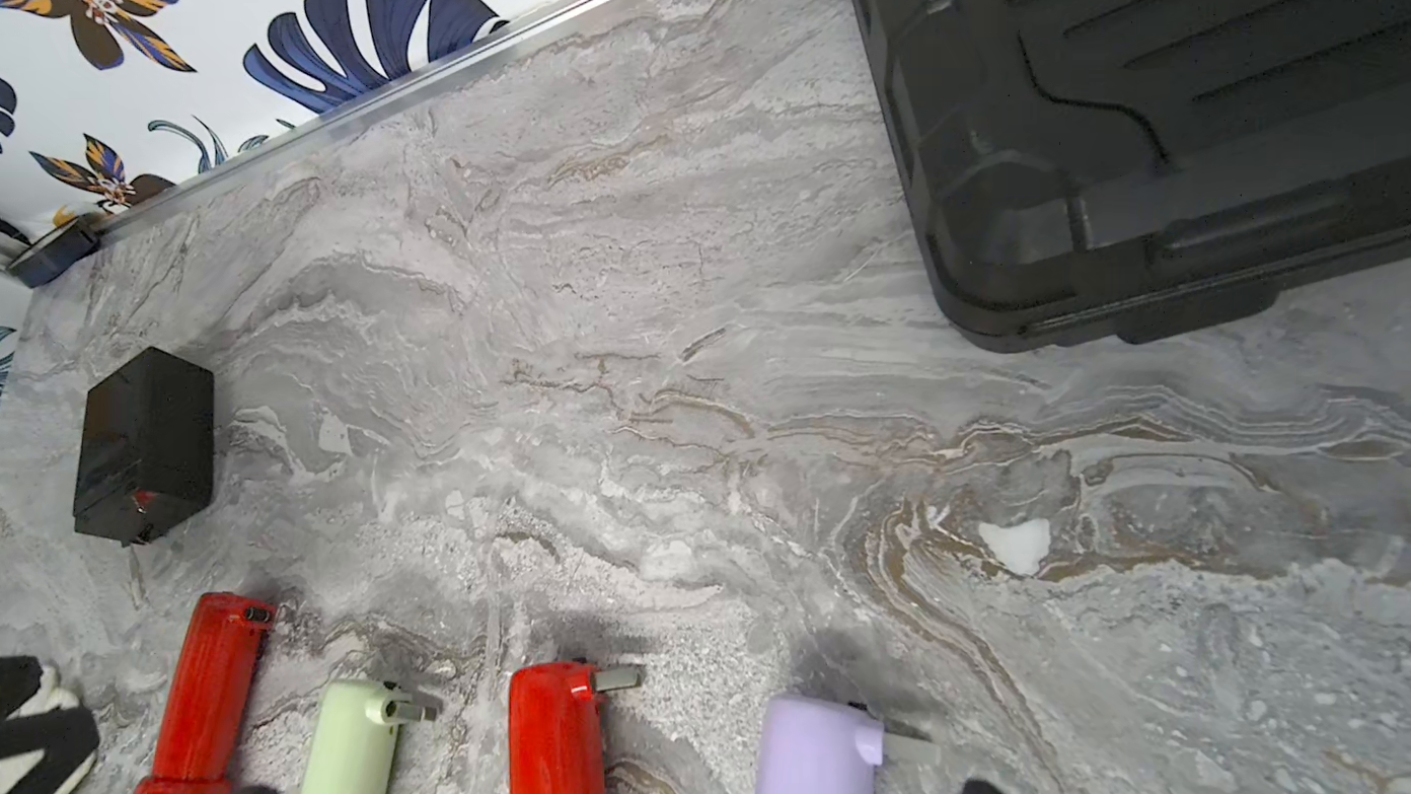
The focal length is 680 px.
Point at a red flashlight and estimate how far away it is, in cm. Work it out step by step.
Position in the image: (188, 785)
Edge pixels: (164, 720), (235, 743)
Size in pixels = sqrt((235 - 164)^2 + (743 - 720)^2) = 75 px
Physical size: about 3.7 cm
Distance from the camera = focal length * physical size / size in pixels = 680 * 3.7 / 75 = 33.5 cm
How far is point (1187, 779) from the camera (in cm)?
19.8
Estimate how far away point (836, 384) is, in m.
0.280
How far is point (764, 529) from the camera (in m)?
0.277
